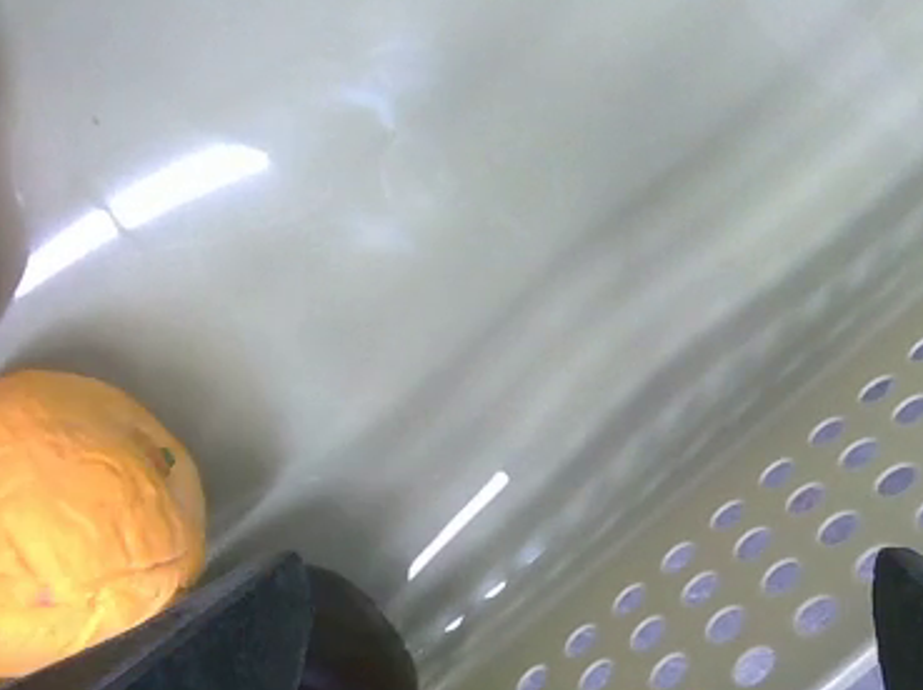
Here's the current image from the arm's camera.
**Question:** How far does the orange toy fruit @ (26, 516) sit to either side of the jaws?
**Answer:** From here, 9.5 cm to the left.

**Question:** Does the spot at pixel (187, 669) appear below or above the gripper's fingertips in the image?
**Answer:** In the image, the spot at pixel (187, 669) is below the gripper's fingertips.

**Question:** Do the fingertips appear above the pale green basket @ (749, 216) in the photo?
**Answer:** No.

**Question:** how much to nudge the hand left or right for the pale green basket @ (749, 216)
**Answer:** It's 3.7 cm to the right.

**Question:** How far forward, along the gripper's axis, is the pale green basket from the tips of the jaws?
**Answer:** Roughly 10.4 cm.

